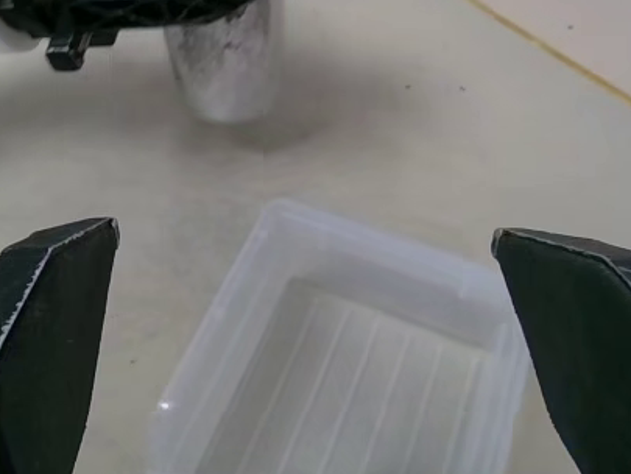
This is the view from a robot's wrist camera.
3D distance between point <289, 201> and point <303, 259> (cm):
3.0
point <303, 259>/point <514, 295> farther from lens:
point <303, 259>
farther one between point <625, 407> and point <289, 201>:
point <289, 201>
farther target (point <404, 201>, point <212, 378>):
point <404, 201>
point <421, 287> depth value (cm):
26.0
